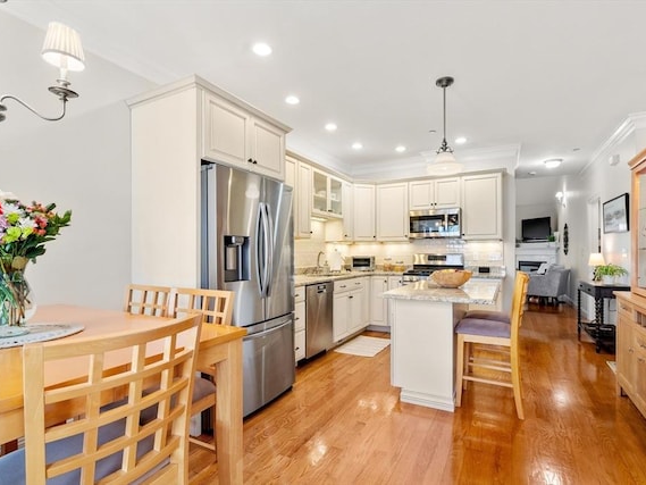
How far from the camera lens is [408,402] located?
2.70 metres

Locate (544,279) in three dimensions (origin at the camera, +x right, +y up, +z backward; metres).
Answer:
(4.63, -0.78, -7.00)

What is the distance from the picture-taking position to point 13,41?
210 cm

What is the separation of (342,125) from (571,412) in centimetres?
353

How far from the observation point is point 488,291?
2768mm

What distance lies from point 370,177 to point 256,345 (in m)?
4.21

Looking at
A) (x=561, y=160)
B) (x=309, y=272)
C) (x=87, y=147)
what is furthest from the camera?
(x=561, y=160)

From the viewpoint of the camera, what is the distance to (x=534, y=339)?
14.7 feet

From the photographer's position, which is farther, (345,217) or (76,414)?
(345,217)

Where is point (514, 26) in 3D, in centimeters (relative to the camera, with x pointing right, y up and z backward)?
(130, 146, -227)

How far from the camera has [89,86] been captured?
8.05 ft

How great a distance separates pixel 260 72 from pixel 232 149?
2.85ft

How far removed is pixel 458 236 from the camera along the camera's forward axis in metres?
4.97

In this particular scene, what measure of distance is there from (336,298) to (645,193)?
3.06 meters

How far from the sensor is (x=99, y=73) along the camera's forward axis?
2.52m

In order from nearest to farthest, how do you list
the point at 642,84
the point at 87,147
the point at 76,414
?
the point at 76,414 < the point at 87,147 < the point at 642,84

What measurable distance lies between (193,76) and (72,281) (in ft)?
5.10

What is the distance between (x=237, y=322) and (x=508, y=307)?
4.08 meters

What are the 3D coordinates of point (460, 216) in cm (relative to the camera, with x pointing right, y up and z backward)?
(201, 38, -493)

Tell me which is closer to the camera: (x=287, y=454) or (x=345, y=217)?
(x=287, y=454)

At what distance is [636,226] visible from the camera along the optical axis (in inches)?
107

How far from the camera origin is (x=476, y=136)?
448 cm

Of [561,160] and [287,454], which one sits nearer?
[287,454]
